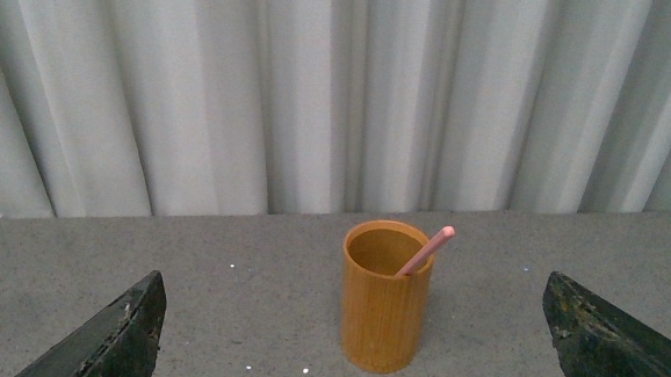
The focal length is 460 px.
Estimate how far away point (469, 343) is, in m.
0.48
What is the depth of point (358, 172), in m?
0.70
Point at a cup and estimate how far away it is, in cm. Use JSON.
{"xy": [382, 304], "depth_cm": 39.9}
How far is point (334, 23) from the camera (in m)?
0.55
